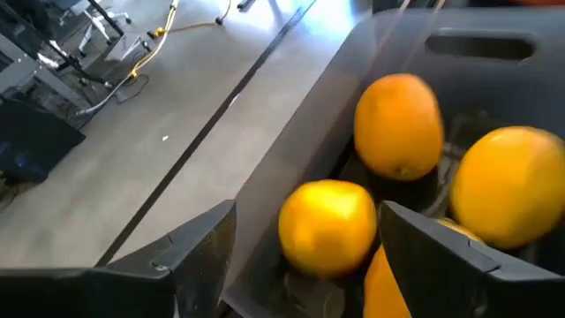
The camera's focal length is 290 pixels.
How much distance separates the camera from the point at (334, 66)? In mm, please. Roughly 183 mm.
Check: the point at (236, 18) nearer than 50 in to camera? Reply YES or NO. NO.
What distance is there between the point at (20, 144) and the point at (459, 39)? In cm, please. Roughly 229.6 cm.
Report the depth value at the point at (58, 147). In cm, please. Roughly 184.8 cm.
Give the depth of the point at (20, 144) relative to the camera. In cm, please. Roughly 171.0 cm.
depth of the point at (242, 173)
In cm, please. Roughly 129.8 cm.
